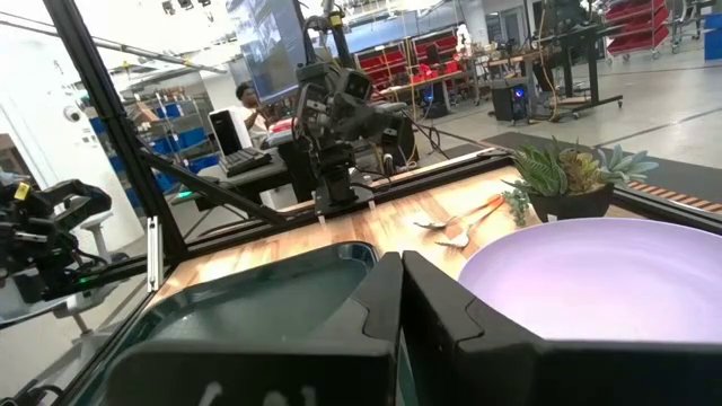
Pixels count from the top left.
Question: What's the distance between the surface at (x=296, y=253) and the surface at (x=87, y=160)? Use a full sentence.
Answer: The Euclidean distance from the surface at (x=296, y=253) to the surface at (x=87, y=160) measures 11.8 feet.

Question: How far does the surface at (x=213, y=42) lie from the point of view of this shot? Use a full sentence.
Answer: The depth of the surface at (x=213, y=42) is 12.5 feet.

Question: Depth of the surface at (x=296, y=253) from the viewer? Use a full sentence.
Answer: In camera coordinates, the surface at (x=296, y=253) has a depth of 2.0 feet.

